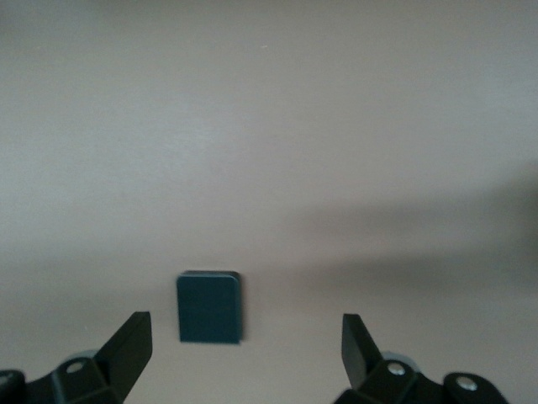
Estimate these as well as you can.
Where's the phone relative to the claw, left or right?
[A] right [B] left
[B] left
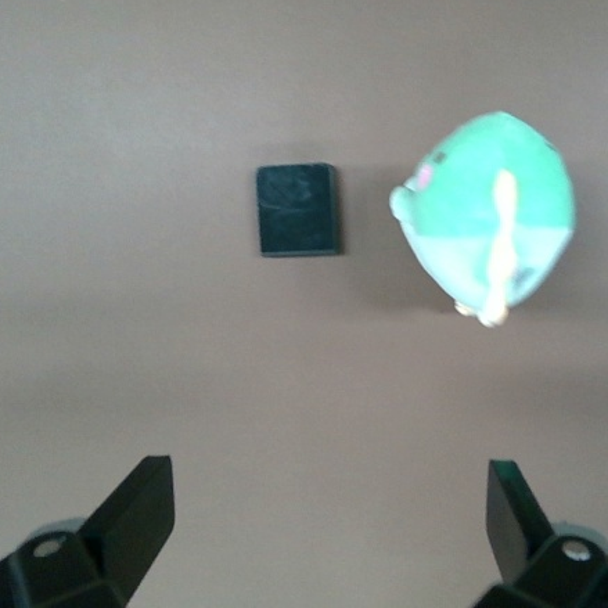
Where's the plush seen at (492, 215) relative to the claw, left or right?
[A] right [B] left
[A] right
